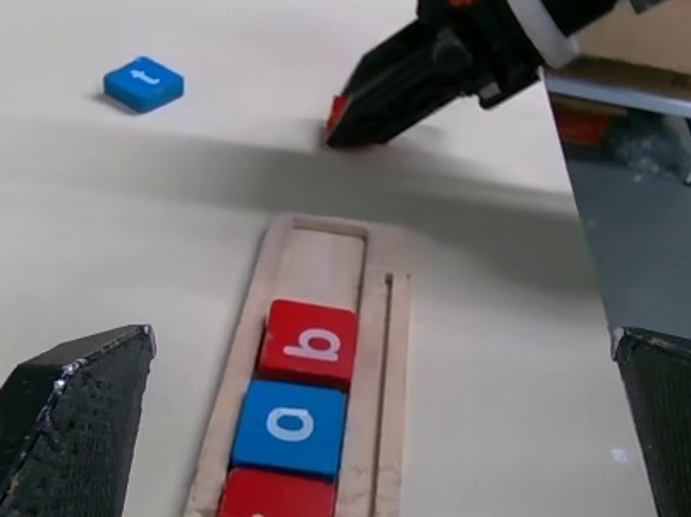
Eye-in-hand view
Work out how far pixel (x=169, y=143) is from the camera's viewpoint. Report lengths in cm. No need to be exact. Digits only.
35
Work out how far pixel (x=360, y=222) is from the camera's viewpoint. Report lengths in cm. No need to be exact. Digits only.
31
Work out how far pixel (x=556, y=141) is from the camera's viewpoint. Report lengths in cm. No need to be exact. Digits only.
41
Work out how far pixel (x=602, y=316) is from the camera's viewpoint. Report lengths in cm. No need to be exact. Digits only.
29
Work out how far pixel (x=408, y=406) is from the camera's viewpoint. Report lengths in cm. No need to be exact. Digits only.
24
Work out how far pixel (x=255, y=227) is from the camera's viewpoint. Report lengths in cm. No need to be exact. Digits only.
31
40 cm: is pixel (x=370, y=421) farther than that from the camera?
Nope.
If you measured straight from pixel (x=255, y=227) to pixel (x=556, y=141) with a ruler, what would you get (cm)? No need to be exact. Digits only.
20
